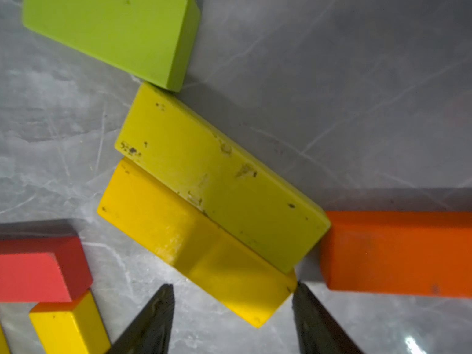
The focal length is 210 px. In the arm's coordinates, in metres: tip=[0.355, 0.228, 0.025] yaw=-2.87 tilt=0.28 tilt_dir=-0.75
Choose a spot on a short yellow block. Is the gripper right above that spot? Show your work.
Short yellow block: at (68, 324)
Going straight down, the gripper lands at: (225, 297)
Error right in the image ≈ -0.088 m
Error up in the image ≈ -0.028 m
Image right, in the arm's axes = (cos(yaw), sin(yaw)) = (cos(-2.87), sin(-2.87)) = (-0.963, -0.268)
Image up, in the arm's axes = (-sin(yaw), cos(yaw)) = (0.268, -0.963)
Move = error right × image right + error up × image up = -0.088 × (-0.963, -0.268) + (-0.028) × (0.268, -0.963) = (0.077, 0.051) m
New position = tip + move = (0.355, 0.228) + (0.077, 0.051) = (0.432, 0.279) m
Distance to move = √(0.077² + 0.051²) = 0.092 m
Lined up (within 0.02 m)? 0.092 ≥ 0.02, so no
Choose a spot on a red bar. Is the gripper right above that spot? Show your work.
Red bar: at (27, 270)
Going straight down, the gripper lands at: (225, 297)
Error right in the image ≈ -0.105 m
Error up in the image ≈ 0.003 m
Image right, in the arm's axes = (cos(yaw), sin(yaw)) = (cos(-2.87), sin(-2.87)) = (-0.963, -0.268)
Image up, in the arm's axes = (-sin(yaw), cos(yaw)) = (0.268, -0.963)
Move = error right × image right + error up × image up = -0.105 × (-0.963, -0.268) + 0.003 × (0.268, -0.963) = (0.102, 0.025) m
New position = tip + move = (0.355, 0.228) + (0.102, 0.025) = (0.457, 0.253) m
Distance to move = √(0.102² + 0.025²) = 0.105 m
Lined up (within 0.02 m)? 0.105 ≥ 0.02, so no
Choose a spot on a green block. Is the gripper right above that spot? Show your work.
Green block: at (137, 34)
Going straight down, the gripper lands at: (225, 297)
Error right in the image ≈ -0.032 m
Error up in the image ≈ 0.101 m
Image right, in the arm's axes = (cos(yaw), sin(yaw)) = (cos(-2.87), sin(-2.87)) = (-0.963, -0.268)
Image up, in the arm's axes = (-sin(yaw), cos(yaw)) = (0.268, -0.963)
Move = error right × image right + error up × image up = -0.032 × (-0.963, -0.268) + 0.101 × (0.268, -0.963) = (0.058, -0.089) m
New position = tip + move = (0.355, 0.228) + (0.058, -0.089) = (0.413, 0.139) m
Distance to move = √(0.058² + (-0.089)²) = 0.106 m
Lined up (within 0.02 m)? 0.106 ≥ 0.02, so no
